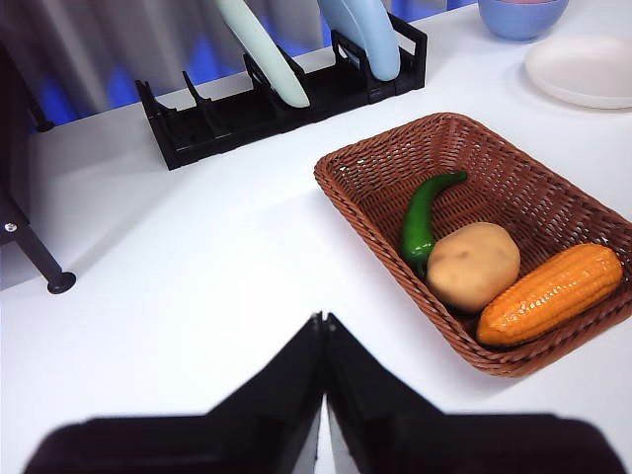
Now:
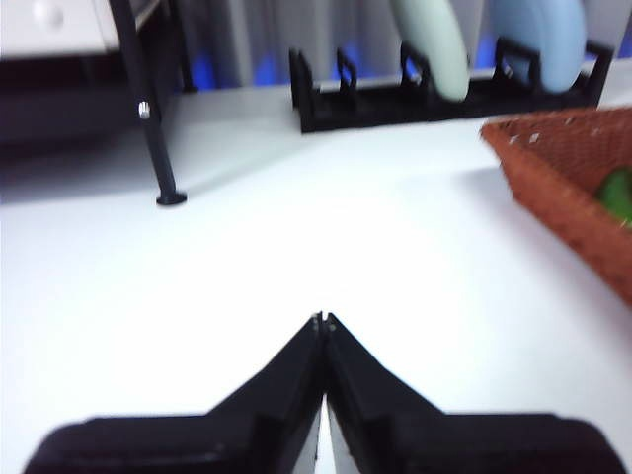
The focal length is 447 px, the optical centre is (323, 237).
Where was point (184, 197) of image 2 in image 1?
[73, 280]
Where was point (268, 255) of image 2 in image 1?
[160, 324]
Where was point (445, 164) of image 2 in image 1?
[300, 183]
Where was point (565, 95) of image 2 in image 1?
[395, 80]
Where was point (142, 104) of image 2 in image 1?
[7, 225]
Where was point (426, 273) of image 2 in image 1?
[289, 311]
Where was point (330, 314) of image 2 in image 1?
on the gripper
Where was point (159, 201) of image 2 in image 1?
[51, 291]
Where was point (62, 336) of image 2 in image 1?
[9, 450]
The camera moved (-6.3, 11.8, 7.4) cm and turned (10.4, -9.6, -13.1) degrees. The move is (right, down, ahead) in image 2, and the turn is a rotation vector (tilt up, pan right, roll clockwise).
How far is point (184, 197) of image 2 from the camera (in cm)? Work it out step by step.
In image 1: (73, 280)
Lens distortion: small
Without the rotation = (73, 280) rotated by (-10.4, 9.6, 13.1) degrees = (147, 310)
Shift in y = 310 − 197 = 113 px
Pixels from centre = 310 − 237 = 73 px
Depth = (focal length × move down − pixels from centre × move ahead) / shift = (447 × 11.8 − 73 × 7.4) / 113 = (5274.6 − 540.2) / 113 = 4734.4 / 113 = 41.9 cm
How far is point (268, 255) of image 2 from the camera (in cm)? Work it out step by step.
In image 1: (160, 324)
Lens distortion: small
Without the rotation = (160, 324) rotated by (-10.4, 9.6, 13.1) degrees = (211, 373)
Shift in y = 373 − 255 = 118 px
Pixels from centre = 373 − 237 = 136 px
Depth = (focal length × move down − pixels from centre × move ahead) / shift = (447 × 11.8 − 136 × 7.4) / 118 = (5274.6 − 1006.4) / 118 = 4268.2 / 118 = 36.2 cm
